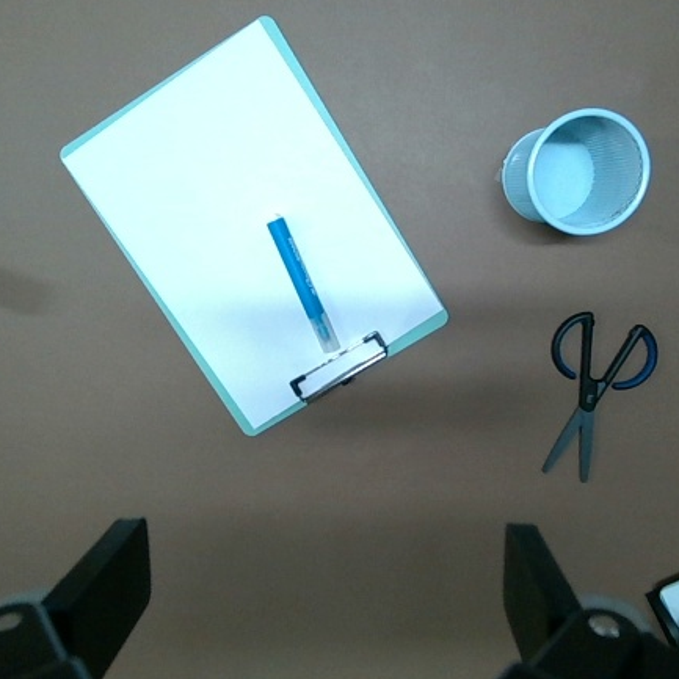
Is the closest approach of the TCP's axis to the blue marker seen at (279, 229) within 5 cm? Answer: nope
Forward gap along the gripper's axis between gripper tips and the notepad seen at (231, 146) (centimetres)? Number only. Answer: 38.9
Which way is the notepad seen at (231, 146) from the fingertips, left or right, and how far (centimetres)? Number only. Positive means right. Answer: -10.9
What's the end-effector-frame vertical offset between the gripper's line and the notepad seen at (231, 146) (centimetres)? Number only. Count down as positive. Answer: -16.6
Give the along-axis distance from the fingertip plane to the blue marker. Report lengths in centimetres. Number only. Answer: 37.9
